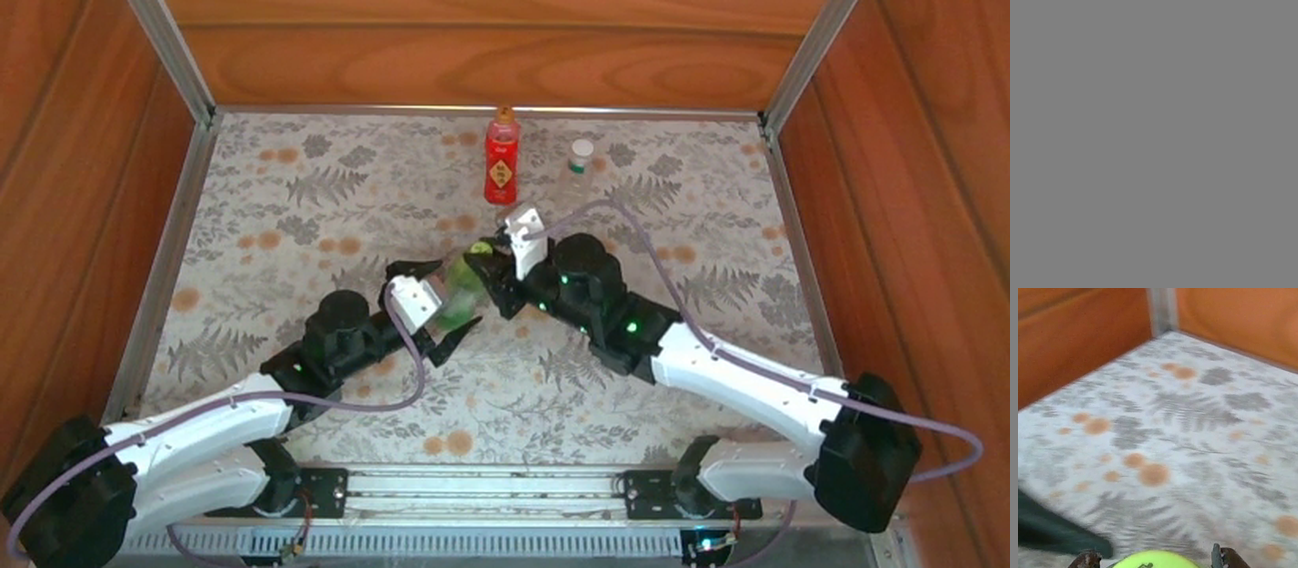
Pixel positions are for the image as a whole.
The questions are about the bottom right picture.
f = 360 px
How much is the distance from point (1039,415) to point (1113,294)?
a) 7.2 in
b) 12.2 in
b) 12.2 in
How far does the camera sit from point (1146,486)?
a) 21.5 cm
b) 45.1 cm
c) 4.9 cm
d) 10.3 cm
b) 45.1 cm
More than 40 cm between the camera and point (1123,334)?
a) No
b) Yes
b) Yes
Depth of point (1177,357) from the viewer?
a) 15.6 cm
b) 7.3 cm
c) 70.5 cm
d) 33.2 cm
c) 70.5 cm
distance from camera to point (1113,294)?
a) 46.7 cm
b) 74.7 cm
b) 74.7 cm
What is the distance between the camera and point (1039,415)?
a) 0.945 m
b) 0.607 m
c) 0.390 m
b) 0.607 m
